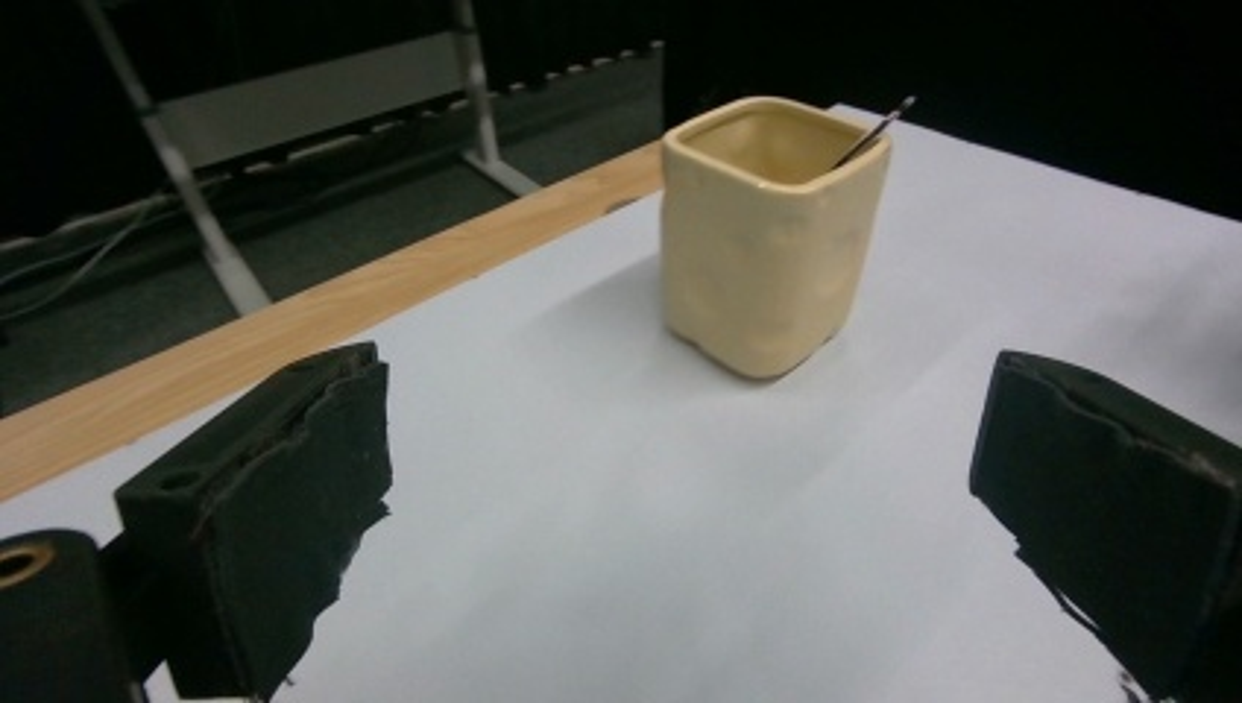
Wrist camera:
Determine the physical width of the cream square cup. In cm, please. Answer in JSON.
Answer:
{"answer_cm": 9.9}
